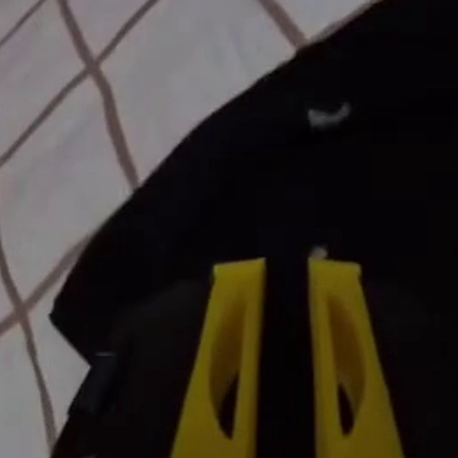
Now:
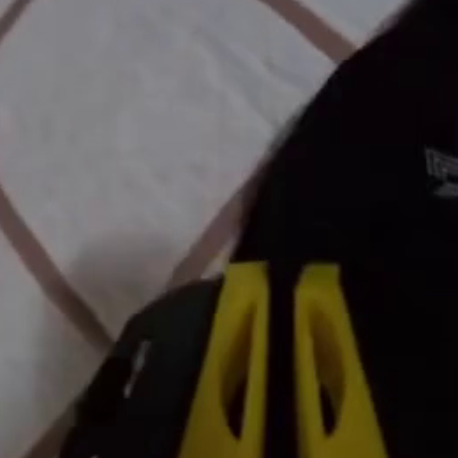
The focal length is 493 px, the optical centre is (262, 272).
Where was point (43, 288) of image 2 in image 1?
[117, 158]
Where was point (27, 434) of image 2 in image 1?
[83, 237]
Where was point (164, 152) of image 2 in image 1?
[195, 94]
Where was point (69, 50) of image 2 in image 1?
[167, 34]
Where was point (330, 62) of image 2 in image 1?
[292, 51]
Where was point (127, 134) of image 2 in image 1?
[181, 83]
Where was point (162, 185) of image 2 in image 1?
[188, 111]
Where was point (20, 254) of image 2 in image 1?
[112, 140]
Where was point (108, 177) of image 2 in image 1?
[165, 104]
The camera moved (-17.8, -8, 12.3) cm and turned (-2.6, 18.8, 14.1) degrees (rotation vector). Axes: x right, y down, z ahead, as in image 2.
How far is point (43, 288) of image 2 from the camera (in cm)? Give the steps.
In image 1: (117, 158)
Lens distortion: too large to triangulate
Depth ≈ 24.4 cm
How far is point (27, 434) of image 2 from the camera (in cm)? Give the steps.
In image 1: (83, 237)
Lens distortion: too large to triangulate
Depth ≈ 24.0 cm
